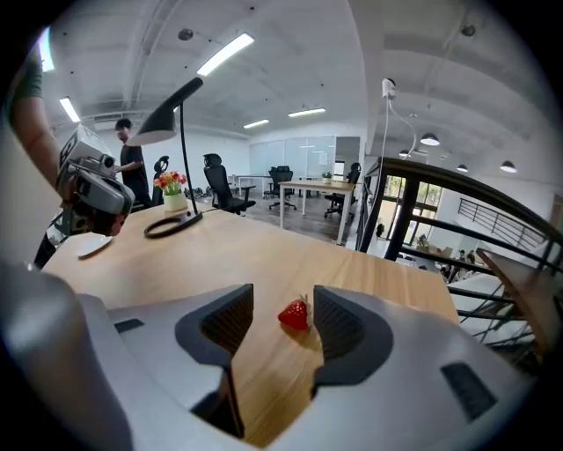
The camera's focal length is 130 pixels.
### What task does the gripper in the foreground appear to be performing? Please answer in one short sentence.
The gripper appears to be about to pick up a strawberry from the table.

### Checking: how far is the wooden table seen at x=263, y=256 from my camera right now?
Approx. 0.3 m.

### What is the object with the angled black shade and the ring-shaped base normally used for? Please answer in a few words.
Lighting a desk or table.

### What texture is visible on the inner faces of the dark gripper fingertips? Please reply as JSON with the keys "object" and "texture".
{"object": "gripper fingertips", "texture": "ridged"}

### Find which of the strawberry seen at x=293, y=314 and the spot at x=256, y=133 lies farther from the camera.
The spot at x=256, y=133.

